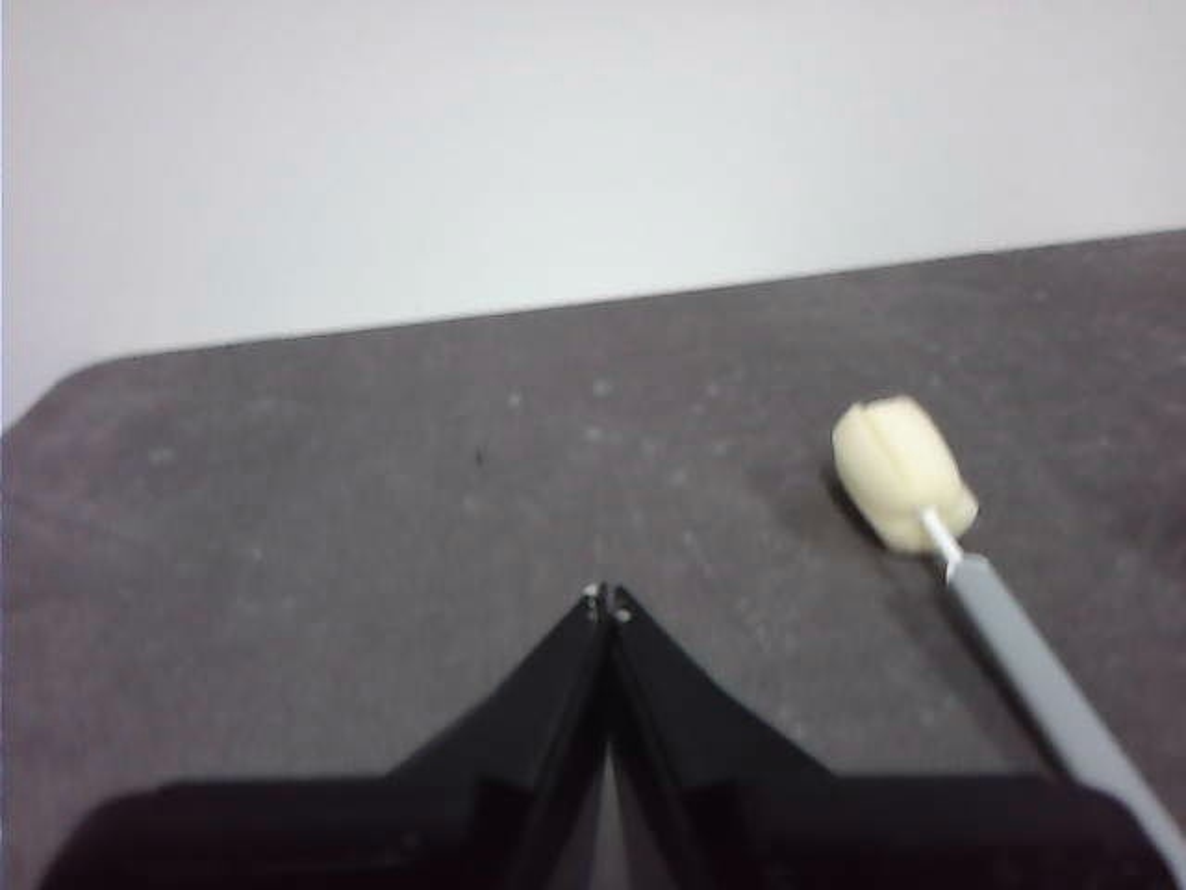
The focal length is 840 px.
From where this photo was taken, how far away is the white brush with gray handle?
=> 41.1 cm
